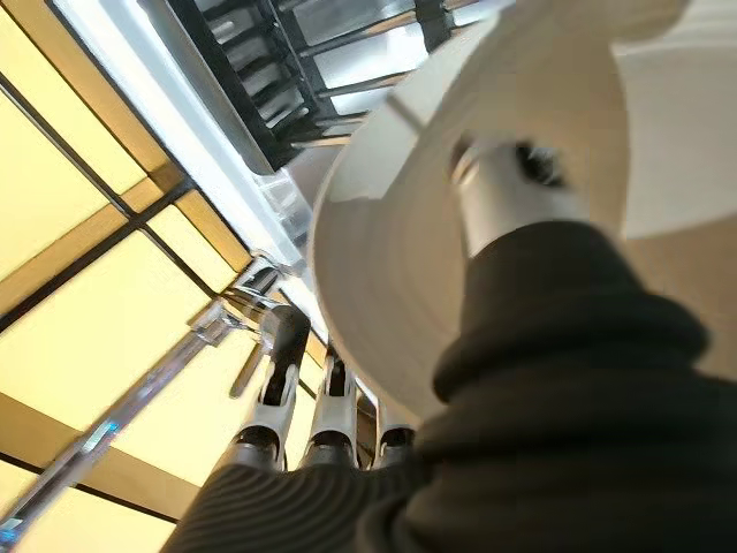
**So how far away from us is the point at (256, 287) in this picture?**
31.1 centimeters

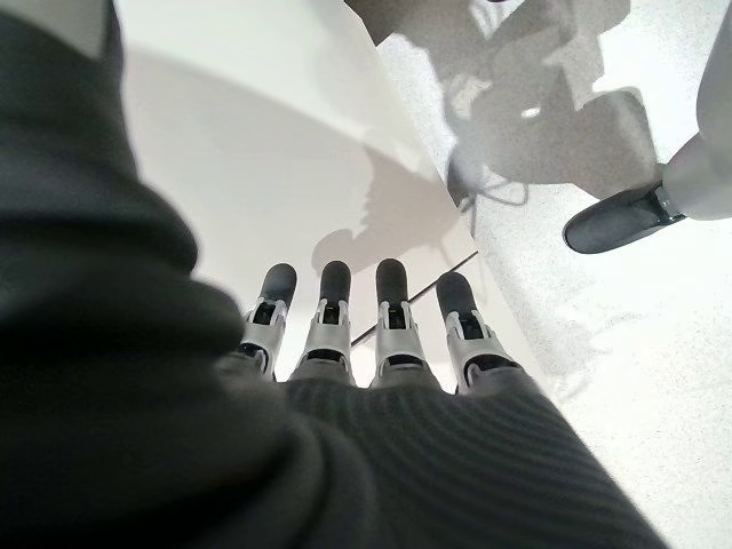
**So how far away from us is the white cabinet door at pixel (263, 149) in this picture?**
20.0 centimeters

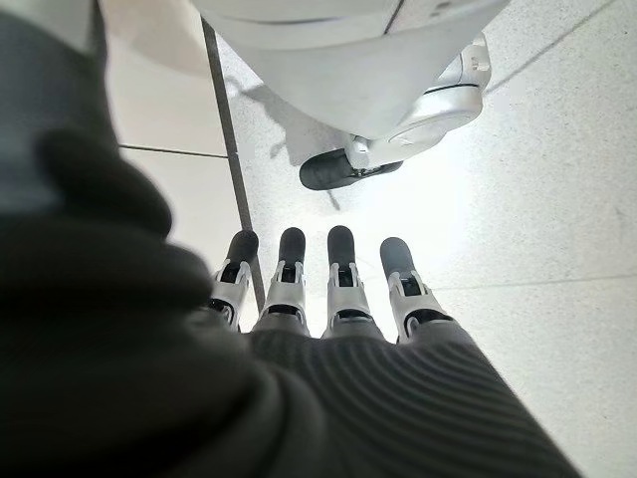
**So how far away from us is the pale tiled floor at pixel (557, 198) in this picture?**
47.0 centimeters

